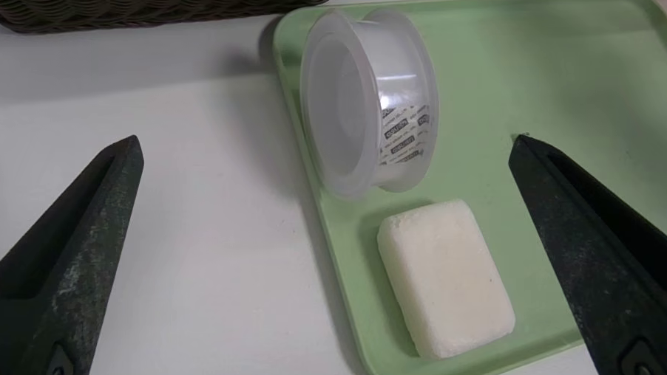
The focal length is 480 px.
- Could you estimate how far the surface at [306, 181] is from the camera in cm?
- 31.3 centimetres
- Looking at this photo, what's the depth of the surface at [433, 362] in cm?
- 29.7 centimetres
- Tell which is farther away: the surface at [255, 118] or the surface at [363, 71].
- The surface at [255, 118]
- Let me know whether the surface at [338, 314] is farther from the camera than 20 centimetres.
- Yes
